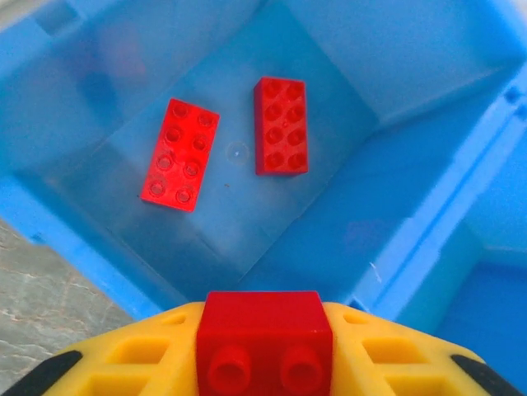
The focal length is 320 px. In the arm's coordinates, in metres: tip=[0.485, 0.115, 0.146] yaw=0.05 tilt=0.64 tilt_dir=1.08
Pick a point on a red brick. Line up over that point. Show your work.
Red brick: at (263, 334)
Spot straight below the gripper: (263, 319)
Gap right in the image ~ -0.008 m
Gap up in the image ~ 0.003 m
Image right, in the arm's axes = (cos(yaw), sin(yaw)) = (cos(0.05), sin(0.05)) = (0.999, 0.050)
Image up, in the arm's axes = (-sin(yaw), cos(yaw)) = (-0.050, 0.999)
Move = gap right * image right + gap up * image up = -0.008 * (0.999, 0.050) + 0.003 * (-0.050, 0.999) = (-0.008, 0.003) m
Target = tip + move = (0.485, 0.115) + (-0.008, 0.003) = (0.477, 0.118) m
Length of the move = sqrt((-0.008)**2 + 0.003**2) = 0.009 m
Lined up already (within 0.02 m)? 0.009 < 0.02, so yes
